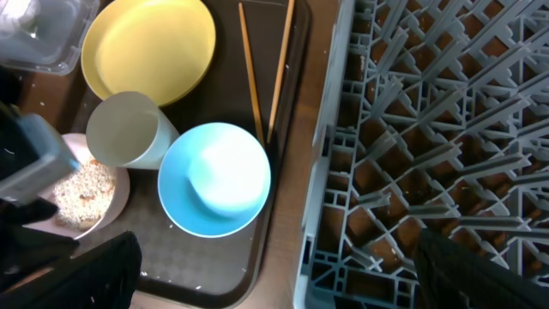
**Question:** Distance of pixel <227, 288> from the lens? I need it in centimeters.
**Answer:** 30.6 cm

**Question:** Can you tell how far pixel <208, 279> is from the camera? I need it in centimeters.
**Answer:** 31.0 cm

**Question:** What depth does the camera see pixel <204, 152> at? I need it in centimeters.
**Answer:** 33.2 cm

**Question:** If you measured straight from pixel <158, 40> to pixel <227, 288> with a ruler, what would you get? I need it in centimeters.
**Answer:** 33.5 cm

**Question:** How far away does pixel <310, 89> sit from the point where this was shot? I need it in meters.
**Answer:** 0.353 m

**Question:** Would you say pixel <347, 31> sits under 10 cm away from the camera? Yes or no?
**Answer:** no

